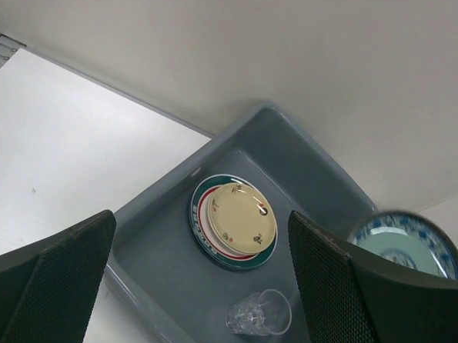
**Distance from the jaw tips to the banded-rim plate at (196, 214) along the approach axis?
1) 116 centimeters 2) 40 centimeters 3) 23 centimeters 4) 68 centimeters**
3

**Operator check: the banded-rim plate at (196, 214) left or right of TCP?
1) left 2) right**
1

